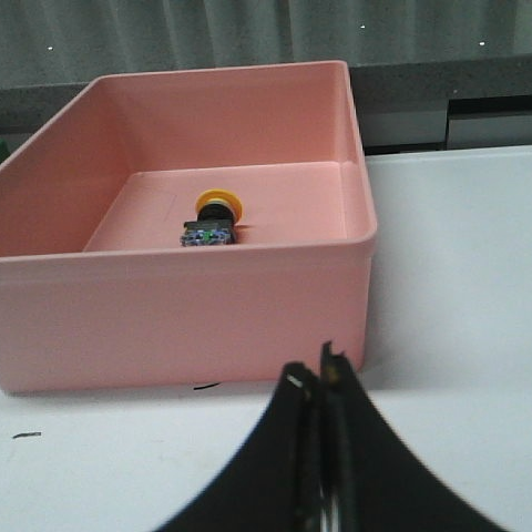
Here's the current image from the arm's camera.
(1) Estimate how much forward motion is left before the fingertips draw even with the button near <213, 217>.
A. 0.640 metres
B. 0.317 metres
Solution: B
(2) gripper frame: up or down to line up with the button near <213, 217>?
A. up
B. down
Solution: B
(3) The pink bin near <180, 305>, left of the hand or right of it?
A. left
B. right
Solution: A
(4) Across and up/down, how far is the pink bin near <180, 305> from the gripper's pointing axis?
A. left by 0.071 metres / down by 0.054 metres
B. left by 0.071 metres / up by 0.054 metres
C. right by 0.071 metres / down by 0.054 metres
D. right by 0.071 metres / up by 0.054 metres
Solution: A
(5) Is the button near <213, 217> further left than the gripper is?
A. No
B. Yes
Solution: B
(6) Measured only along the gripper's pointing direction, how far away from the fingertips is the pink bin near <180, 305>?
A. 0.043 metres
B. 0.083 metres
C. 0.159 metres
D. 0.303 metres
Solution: C
